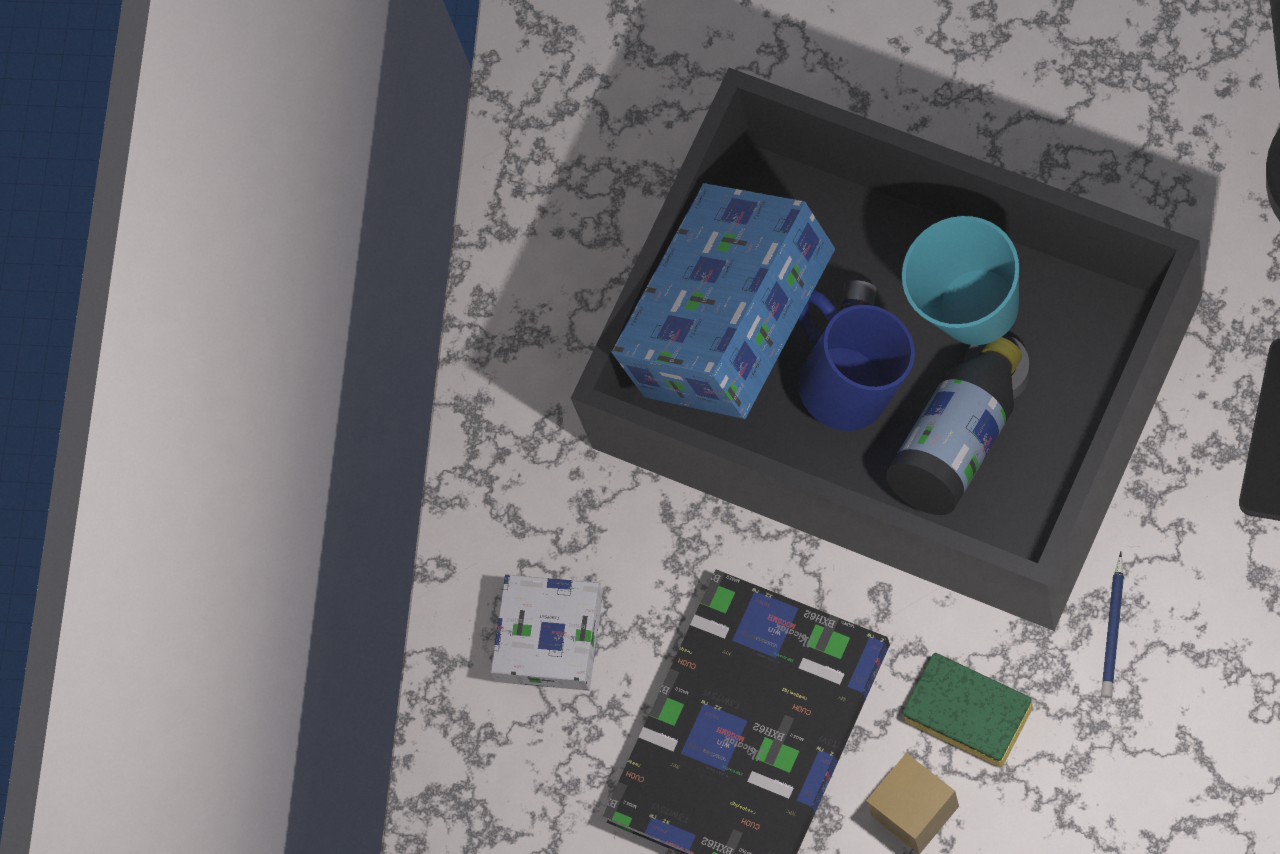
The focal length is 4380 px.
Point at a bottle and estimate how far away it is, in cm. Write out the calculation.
Pixel: (956, 430)
Edge pixels: (911, 505), (1009, 341)
Span in pixels = √((1009 − 911)² + (505 − 341)²) = 191 px
True span ≈ 15.6 cm
Depth = focal length × true span ÷ span in pixels = 4380 × 15.6 ÷ 191 = 357.7 cm
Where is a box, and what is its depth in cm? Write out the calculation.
Pixel: (547, 632)
Edge pixels: (539, 685), (554, 579)
Span in pixels = √((554 − 539)² + (685 − 579)²) = 107 px
True span ≈ 8.6 cm
Depth = focal length × true span ÷ span in pixels = 4380 × 8.6 ÷ 107 = 352.0 cm
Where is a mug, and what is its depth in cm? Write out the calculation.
Pixel: (853, 363)
Edge pixels: (833, 427), (865, 305)
Span in pixels = √((865 − 833)² + (427 − 305)²) = 126 px
True span ≈ 9.9 cm
Depth = focal length × true span ÷ span in pixels = 4380 × 9.9 ÷ 126 = 344.1 cm
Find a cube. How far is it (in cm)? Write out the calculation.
Pixel: (912, 803)
Edge pixels: (884, 780), (942, 826)
Span in pixels = √((942 − 884)² + (826 − 780)²) = 74 px
True span ≈ 5.8 cm
Depth = focal length × true span ÷ span in pixels = 4380 × 5.8 ÷ 74 = 343.3 cm
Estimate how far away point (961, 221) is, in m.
3.39
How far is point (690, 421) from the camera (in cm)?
349.7
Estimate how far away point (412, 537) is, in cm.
397.9
